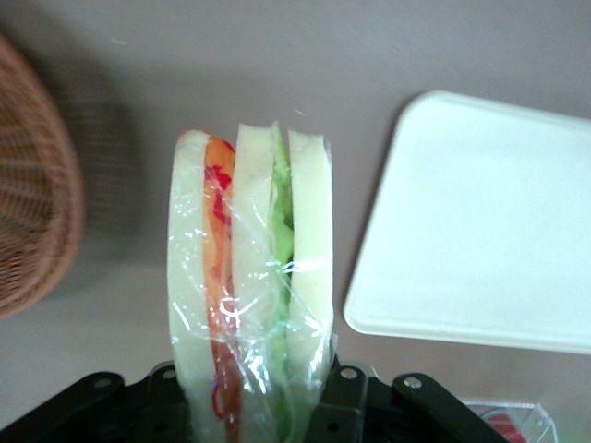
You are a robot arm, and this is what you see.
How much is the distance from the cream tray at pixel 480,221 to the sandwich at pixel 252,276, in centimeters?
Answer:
32.5 centimeters
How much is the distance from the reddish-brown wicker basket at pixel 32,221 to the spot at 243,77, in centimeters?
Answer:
22.8 centimeters
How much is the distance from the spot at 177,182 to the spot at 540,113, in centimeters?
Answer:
34.5 centimeters
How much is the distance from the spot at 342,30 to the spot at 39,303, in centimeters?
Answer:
40.1 centimeters
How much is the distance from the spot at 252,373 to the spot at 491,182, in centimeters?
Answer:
32.6 centimeters
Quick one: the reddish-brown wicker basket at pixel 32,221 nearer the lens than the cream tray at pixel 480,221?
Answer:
yes
